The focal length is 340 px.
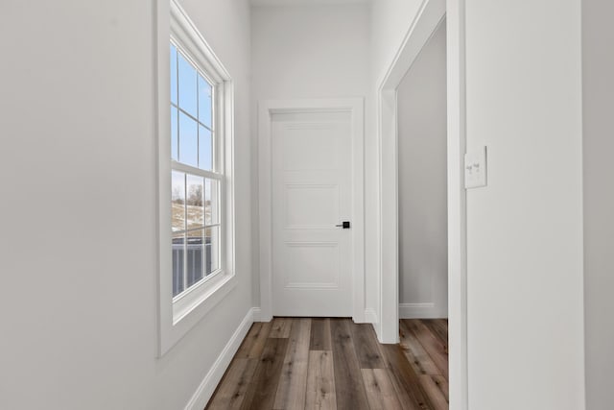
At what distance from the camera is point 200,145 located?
84.3 inches

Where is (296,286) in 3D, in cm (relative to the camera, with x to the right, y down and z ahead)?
(-10, 79, 331)

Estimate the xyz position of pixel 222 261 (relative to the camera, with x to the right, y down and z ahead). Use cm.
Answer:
(-62, 41, 248)

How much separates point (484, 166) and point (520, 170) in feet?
0.57

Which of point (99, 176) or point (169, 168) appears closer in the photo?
point (99, 176)

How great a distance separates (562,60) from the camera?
2.19ft

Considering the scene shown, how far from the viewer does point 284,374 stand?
2178mm

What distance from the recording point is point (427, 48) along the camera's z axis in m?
3.20

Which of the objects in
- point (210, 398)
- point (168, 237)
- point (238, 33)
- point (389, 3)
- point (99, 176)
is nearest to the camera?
point (99, 176)

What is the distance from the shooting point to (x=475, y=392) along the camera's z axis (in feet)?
3.56

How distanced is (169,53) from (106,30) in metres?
0.46

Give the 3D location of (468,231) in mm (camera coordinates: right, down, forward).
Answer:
(530, 88, 1117)

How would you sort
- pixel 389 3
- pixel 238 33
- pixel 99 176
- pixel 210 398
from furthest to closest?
pixel 238 33, pixel 389 3, pixel 210 398, pixel 99 176

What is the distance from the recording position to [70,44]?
897 mm

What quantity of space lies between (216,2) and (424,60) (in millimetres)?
1972

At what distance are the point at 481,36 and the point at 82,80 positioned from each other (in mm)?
1156

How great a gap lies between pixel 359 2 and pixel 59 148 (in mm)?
3060

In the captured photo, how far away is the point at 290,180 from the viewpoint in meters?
3.29

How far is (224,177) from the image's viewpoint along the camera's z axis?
8.36 feet

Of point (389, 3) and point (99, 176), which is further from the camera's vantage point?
point (389, 3)

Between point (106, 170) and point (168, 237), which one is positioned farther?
point (168, 237)

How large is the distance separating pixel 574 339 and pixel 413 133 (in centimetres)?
277

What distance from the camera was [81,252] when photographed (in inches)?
36.6
